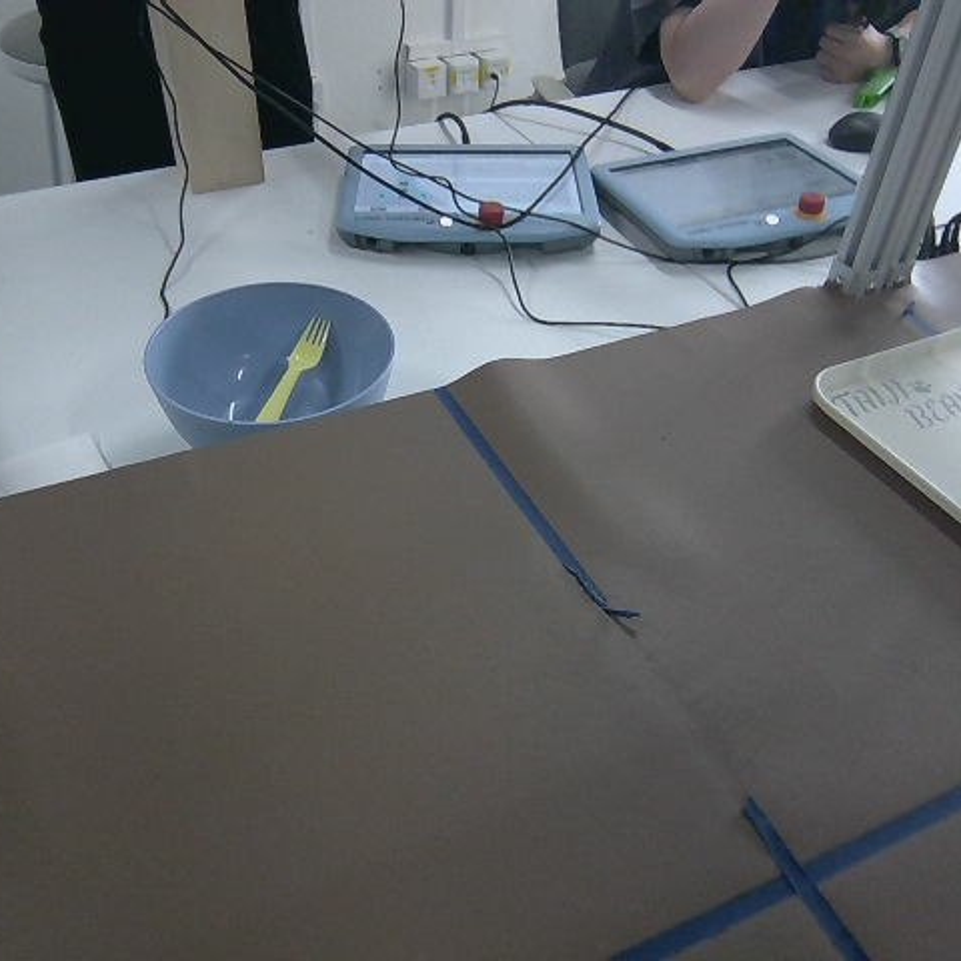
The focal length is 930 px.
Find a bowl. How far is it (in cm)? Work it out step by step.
Location: (215, 355)
Edge pixels: (151, 383), (386, 325)
Apparent span = sqrt((386 - 151)^2 + (383 - 325)^2) = 242 px
Physical span: about 19.3 cm
Distance from the camera = focal length * physical span / apparent span = 930 * 19.3 / 242 = 74.2 cm
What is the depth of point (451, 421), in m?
0.656
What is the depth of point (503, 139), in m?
1.216
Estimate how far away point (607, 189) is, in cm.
109.7
